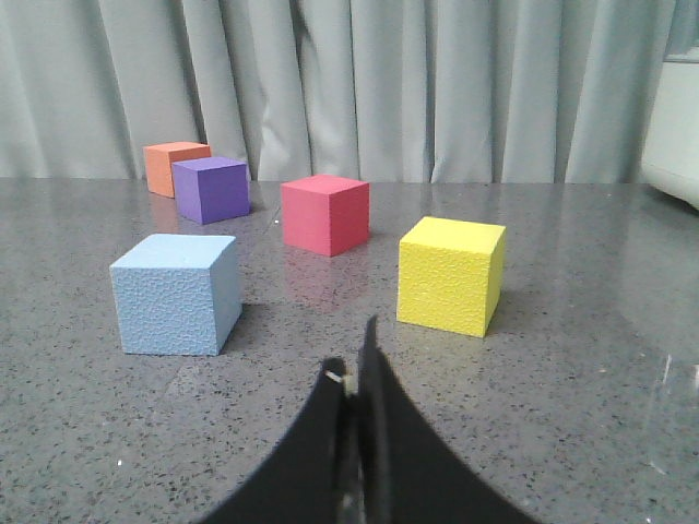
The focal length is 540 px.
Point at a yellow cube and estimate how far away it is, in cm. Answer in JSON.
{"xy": [450, 266], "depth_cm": 34.5}
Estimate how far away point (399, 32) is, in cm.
71.2
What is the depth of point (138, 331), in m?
0.332
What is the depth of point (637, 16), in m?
0.680
